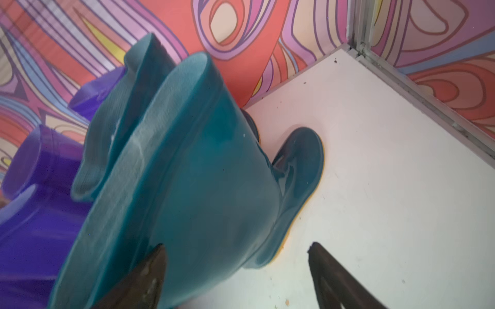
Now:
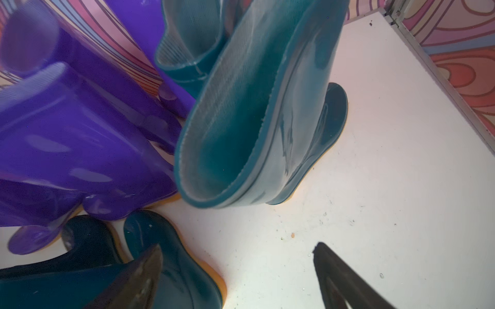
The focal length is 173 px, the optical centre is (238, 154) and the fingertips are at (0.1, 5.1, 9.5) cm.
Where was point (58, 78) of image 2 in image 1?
[30, 197]
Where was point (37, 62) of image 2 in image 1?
[20, 186]
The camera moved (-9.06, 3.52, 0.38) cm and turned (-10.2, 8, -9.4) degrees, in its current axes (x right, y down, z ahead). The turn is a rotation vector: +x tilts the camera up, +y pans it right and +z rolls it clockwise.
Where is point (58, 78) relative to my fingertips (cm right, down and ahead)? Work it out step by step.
Same point in image 1: (30, 197)
Lens distortion: small
With the camera's turn undone = (30, 197) rotated by (10.2, -8, 9.4) degrees = (-41, 128)
Parallax in x = -41 - 58 = -99 px
Pixels from centre = -41 - 238 = -279 px
Depth = (focal length × move right - pixels from centre × move ahead) / parallax = (173 × (-9.06) - (-279) × 0.38) / (-99) = (-1567.38 - (-106.02)) / (-99) = -1461.36 / (-99) = 14.8 cm
Right of the camera ≈ -15.5 cm
Down from the camera ≈ -6.1 cm
From the fingertips = (right, down, depth) - fingertips = (-15.5, -6.1, 14.8) - (0.1, 5.1, 9.5) = (-15.6, -11.2, 5.3) cm
If I closed now, would that point be between the fingertips? no
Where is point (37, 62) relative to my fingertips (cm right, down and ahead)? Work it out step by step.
Same point in image 1: (20, 186)
Lens distortion: small
With the camera's turn undone = (20, 186) rotated by (10.2, -8, 9.4) degrees = (-57, 112)
Parallax in x = -57 - 37 = -94 px
Pixels from centre = -57 - 238 = -295 px
Depth = (focal length × move right - pixels from centre × move ahead) / parallax = (173 × (-9.06) - (-295) × 0.38) / (-94) = (-1567.38 - (-112.1)) / (-94) = -1455.28 / (-94) = 15.5 cm
Right of the camera ≈ -18.0 cm
Down from the camera ≈ -7.7 cm
From the fingertips = (right, down, depth) - fingertips = (-18.0, -7.7, 15.5) - (0.1, 5.1, 9.5) = (-18.1, -12.8, 6.0) cm
If I closed now, would that point be between the fingertips? no
